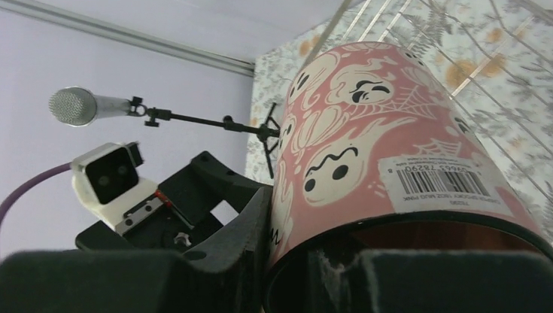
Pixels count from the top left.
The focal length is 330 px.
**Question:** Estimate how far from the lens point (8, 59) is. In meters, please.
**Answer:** Looks like 0.692 m.

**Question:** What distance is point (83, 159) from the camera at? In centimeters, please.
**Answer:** Approximately 27.9 cm.

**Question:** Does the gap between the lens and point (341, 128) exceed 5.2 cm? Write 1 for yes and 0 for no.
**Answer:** 1

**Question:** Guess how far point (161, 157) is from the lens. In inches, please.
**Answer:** Around 33.6 in.

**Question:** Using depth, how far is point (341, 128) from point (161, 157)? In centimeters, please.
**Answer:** Roughly 81.3 cm in a straight line.

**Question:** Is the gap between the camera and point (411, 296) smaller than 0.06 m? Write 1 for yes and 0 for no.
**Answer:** 1

